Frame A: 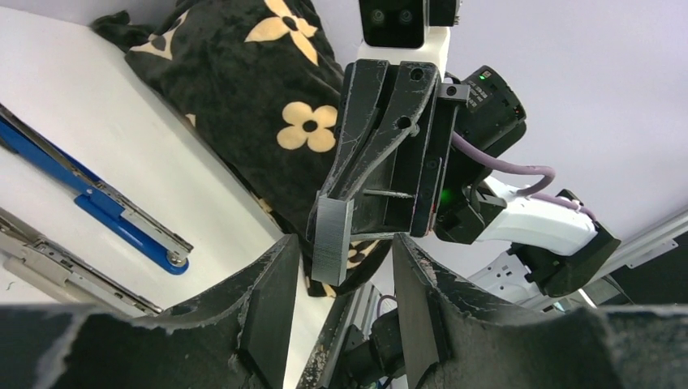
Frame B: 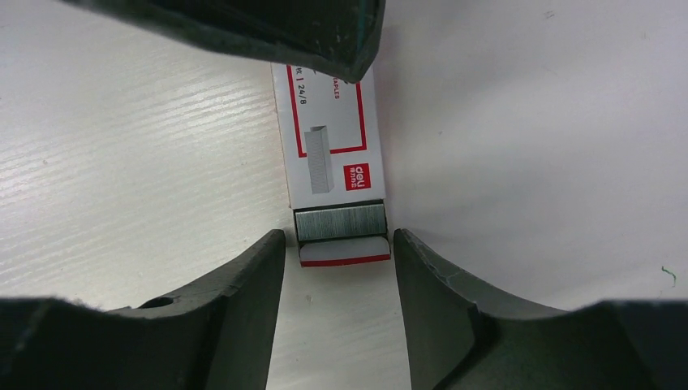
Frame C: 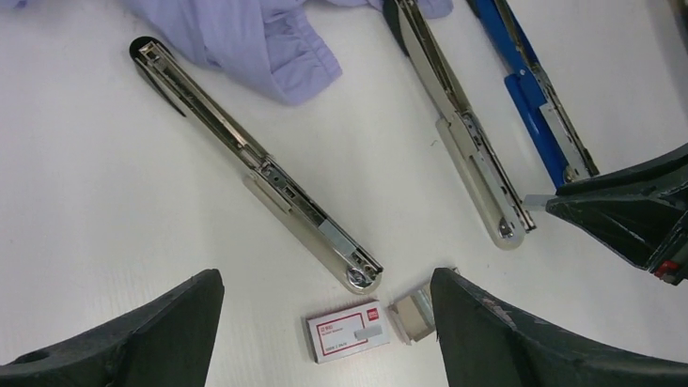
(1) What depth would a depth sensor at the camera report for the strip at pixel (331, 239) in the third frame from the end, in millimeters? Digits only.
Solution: 144
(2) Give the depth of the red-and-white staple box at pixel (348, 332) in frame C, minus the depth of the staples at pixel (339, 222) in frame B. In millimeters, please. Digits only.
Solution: 202
